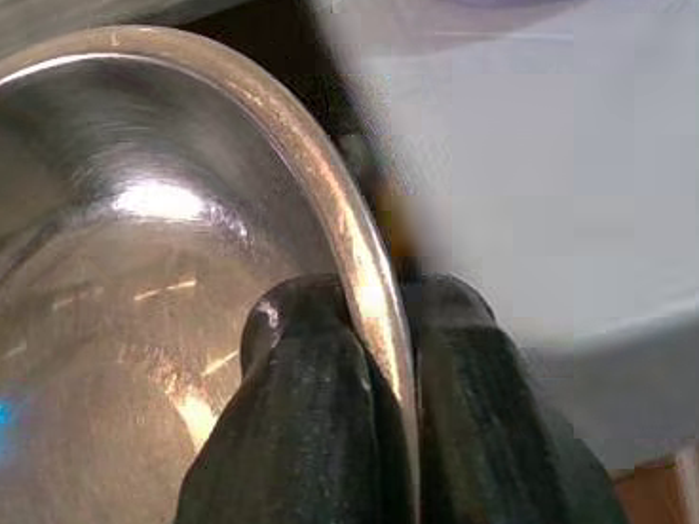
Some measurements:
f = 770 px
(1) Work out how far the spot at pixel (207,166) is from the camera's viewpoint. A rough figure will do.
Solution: 5 in
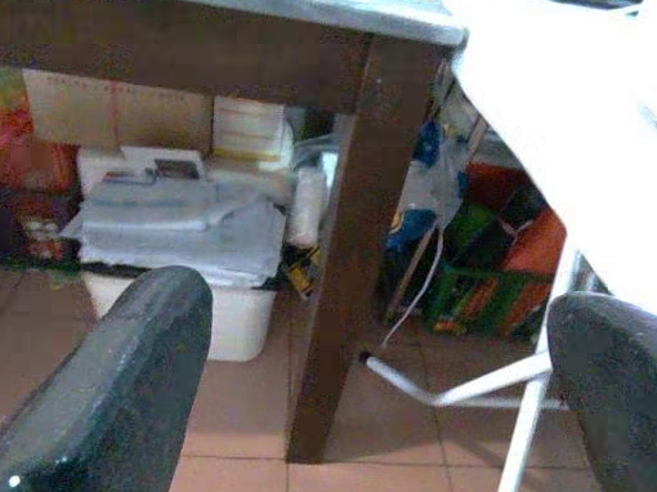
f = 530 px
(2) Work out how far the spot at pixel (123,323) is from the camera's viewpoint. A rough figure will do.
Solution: 3 in
